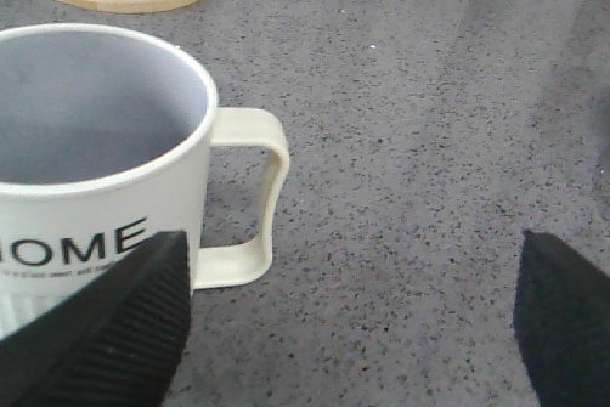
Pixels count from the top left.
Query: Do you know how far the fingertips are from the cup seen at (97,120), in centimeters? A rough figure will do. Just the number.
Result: 15
